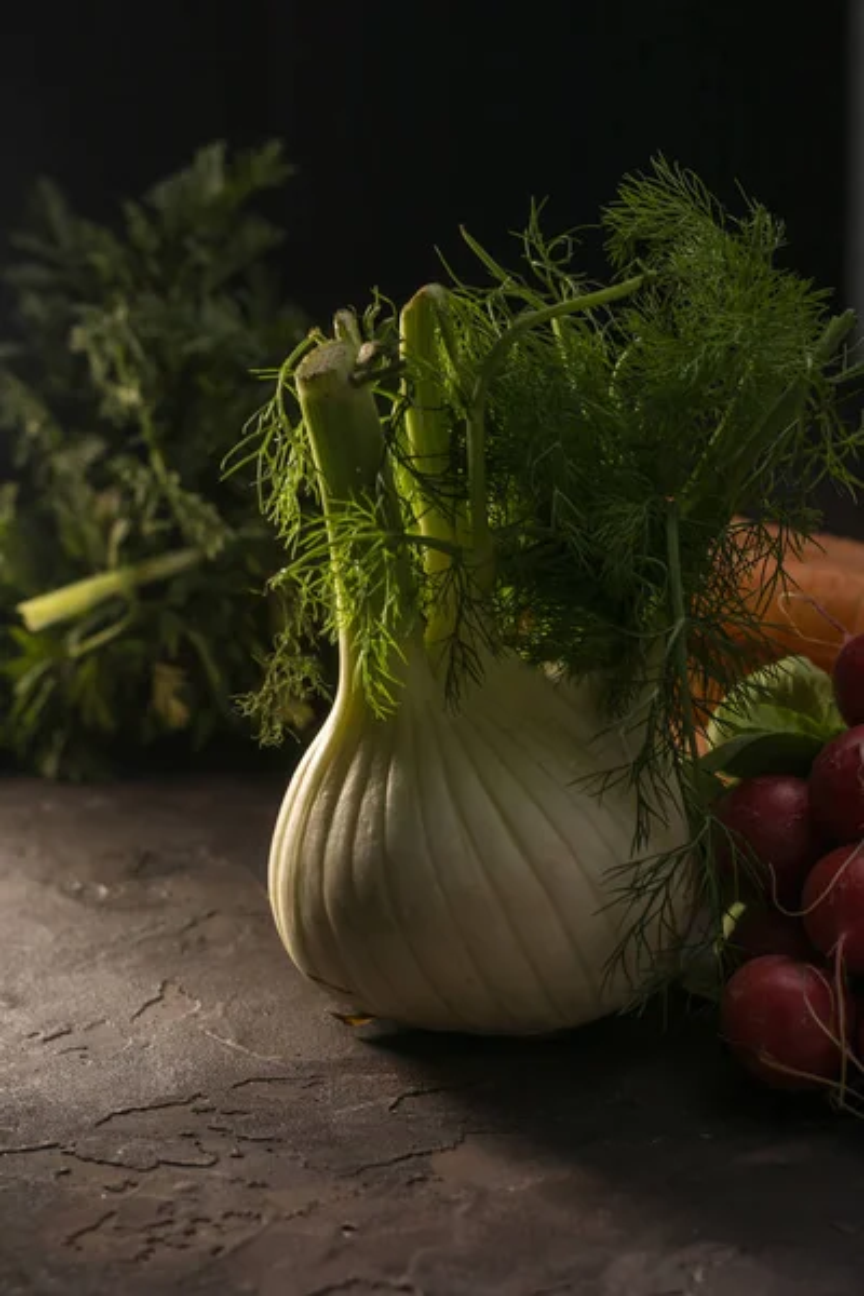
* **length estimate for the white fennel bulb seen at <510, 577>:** 21.9 cm
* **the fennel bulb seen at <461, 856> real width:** 9.8 cm
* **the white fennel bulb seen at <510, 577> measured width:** 12.0 cm
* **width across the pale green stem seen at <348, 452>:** 1.7 cm
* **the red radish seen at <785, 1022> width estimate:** 3.3 cm
